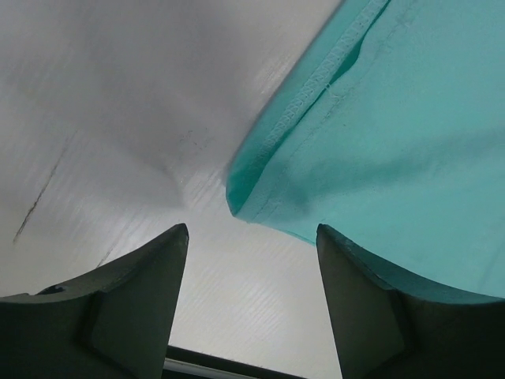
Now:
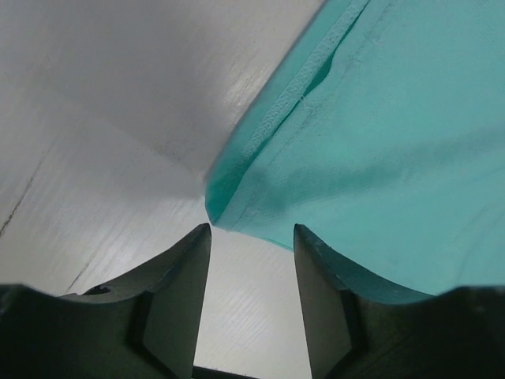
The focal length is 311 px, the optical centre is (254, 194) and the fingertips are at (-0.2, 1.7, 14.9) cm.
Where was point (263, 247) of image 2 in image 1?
[283, 240]
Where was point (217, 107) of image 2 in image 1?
[239, 96]
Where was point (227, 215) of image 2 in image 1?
[248, 206]
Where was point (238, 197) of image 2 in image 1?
[260, 188]
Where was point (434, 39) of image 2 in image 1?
[472, 22]
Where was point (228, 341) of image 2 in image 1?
[245, 332]
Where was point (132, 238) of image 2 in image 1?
[153, 227]
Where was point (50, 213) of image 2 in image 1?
[73, 201]
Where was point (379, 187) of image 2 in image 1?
[406, 181]
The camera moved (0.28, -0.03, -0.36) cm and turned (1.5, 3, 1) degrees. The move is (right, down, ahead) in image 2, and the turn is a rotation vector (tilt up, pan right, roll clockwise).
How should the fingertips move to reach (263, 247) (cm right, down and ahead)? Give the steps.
Match in image 1: (283, 240)
Lens distortion: small
Without the rotation = (283, 240) rotated by (-1.5, -3, -1) degrees = (268, 248)
Disparity in x = 268 - 263 = 5 px, too small to triangulate
Depth ≈ 19.1 cm
Right of the camera = (x - centre x) · depth / focal length = (263 - 254) · 19.1 / 311 = 0.6 cm
Down from the camera = (y - centre y) · depth / focal length = (247 - 194) · 19.1 / 311 = 3.3 cm
From the fingertips = (right, down, depth) - fingertips = (0.6, 3.3, 19.1) - (-0.2, 1.7, 14.9) = (0.8, 1.6, 4.2) cm
Between the fingers? no
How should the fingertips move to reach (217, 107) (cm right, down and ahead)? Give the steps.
Match in image 1: (239, 96)
Lens distortion: small
Without the rotation = (239, 96) rotated by (-1.5, -3, -1) degrees = (221, 105)
Disparity in x = 221 - 217 = 4 px, too small to triangulate
Depth ≈ 14.1 cm
Right of the camera = (x - centre x) · depth / focal length = (217 - 254) · 14.1 / 311 = -1.7 cm
Down from the camera = (y - centre y) · depth / focal length = (107 - 194) · 14.1 / 311 = -3.9 cm
From the fingertips = (right, down, depth) - fingertips = (-1.7, -3.9, 14.1) - (-0.2, 1.7, 14.9) = (-1.5, -5.6, -0.8) cm
Between the fingers? no
